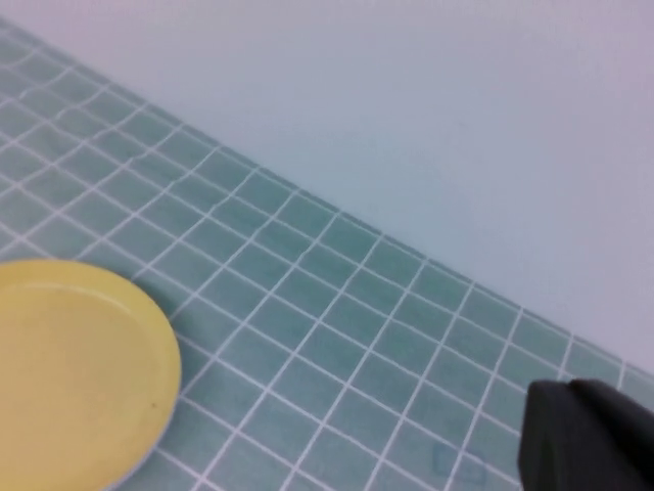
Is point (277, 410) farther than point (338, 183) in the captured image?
No

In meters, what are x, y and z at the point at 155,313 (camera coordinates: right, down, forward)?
(-0.123, 0.045, 0.466)

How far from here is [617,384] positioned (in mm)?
528

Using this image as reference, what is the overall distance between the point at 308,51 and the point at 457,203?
0.582 ft

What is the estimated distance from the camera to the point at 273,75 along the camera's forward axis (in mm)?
541

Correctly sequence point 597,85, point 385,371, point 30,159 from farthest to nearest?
1. point 30,159
2. point 385,371
3. point 597,85

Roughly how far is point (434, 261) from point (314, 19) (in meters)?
0.24

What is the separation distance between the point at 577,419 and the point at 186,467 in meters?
0.36

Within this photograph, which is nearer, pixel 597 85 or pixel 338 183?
pixel 597 85

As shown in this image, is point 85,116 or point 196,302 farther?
point 85,116

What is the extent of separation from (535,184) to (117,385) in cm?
34.3

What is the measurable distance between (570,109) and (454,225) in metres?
0.15

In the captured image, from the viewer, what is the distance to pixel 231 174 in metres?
0.60

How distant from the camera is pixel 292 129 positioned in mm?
569

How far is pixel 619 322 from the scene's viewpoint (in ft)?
1.72

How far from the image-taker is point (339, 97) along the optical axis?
0.52 meters

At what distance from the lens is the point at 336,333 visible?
50.7cm

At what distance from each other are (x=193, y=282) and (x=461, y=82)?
0.26 m

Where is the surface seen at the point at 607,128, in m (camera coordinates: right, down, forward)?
(0.196, -0.085, 0.423)

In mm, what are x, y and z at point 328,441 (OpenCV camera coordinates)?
(7, 134, 441)

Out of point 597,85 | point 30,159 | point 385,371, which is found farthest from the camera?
point 30,159

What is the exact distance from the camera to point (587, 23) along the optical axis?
0.39 m

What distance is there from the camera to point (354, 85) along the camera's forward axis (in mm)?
505
